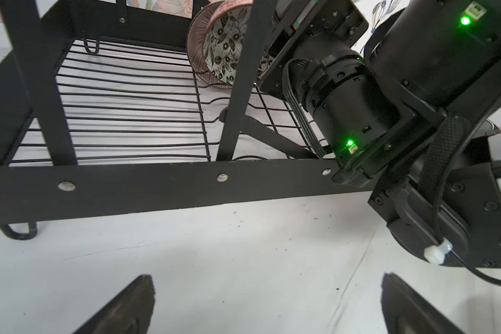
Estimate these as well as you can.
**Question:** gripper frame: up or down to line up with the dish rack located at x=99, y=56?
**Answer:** Up

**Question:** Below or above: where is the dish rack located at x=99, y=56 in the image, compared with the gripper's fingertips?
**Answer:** Above

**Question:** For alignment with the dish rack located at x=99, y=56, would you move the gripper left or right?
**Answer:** Left

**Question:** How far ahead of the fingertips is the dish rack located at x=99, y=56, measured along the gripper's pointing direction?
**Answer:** 28.7 cm

